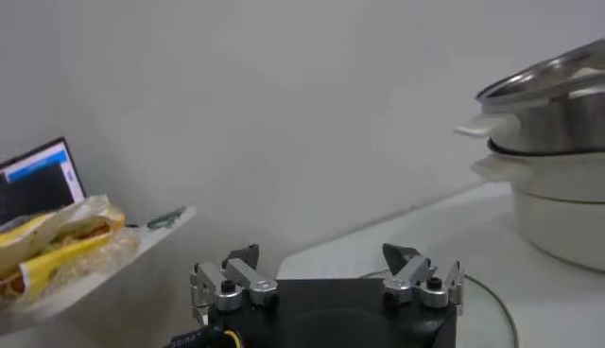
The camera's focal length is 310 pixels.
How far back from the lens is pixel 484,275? Depth: 0.411 metres.
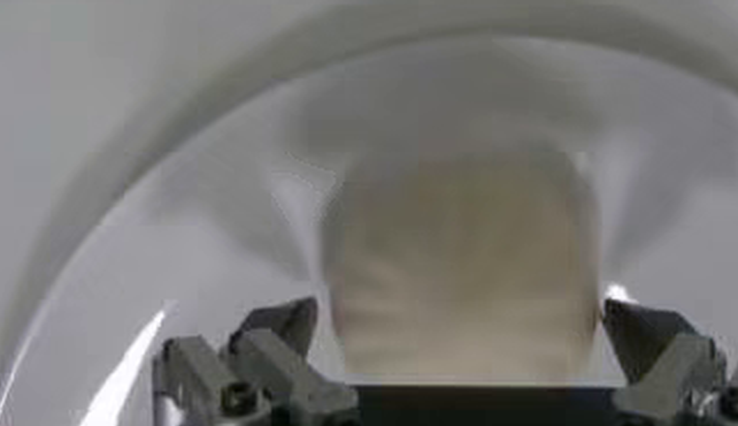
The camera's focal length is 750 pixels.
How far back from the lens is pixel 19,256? Depth: 0.263 metres.
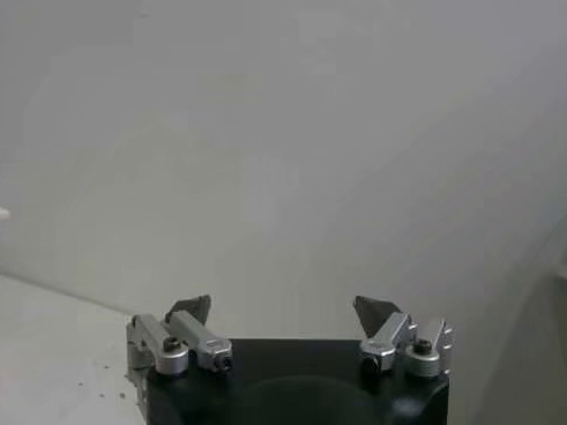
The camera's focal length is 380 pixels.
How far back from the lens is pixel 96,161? Depth: 0.591 metres.
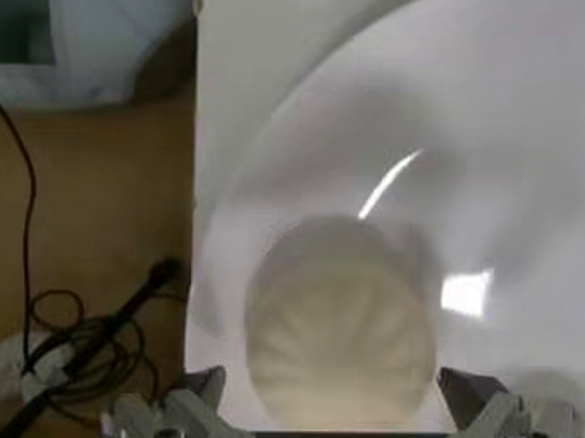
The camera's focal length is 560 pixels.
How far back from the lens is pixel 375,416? Depth: 0.247 metres.
